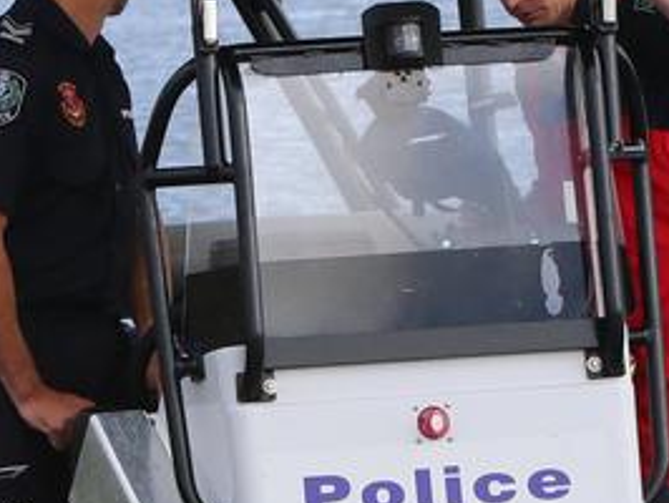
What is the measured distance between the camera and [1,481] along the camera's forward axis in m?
9.47

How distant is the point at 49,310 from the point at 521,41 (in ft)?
2.81

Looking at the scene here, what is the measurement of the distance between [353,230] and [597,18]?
463 mm

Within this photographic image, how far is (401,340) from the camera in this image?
350 inches

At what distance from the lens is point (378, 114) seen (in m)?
9.04

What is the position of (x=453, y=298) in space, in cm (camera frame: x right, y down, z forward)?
(16, 6, 898)

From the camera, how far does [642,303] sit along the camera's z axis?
9.17 meters

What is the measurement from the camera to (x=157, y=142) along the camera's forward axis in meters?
8.98

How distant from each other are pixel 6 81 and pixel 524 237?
2.52ft

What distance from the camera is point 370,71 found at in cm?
898

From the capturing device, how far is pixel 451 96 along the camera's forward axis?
29.6ft

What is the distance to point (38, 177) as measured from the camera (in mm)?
9382

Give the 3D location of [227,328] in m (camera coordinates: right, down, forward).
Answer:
(-0.15, 0.10, 9.12)

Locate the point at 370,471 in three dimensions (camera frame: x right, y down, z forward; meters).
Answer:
(0.05, 0.29, 8.84)

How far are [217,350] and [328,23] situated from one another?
37.6 meters

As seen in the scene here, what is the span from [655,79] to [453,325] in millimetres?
816

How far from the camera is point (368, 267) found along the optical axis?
29.4 ft

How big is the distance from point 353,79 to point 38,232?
0.65m
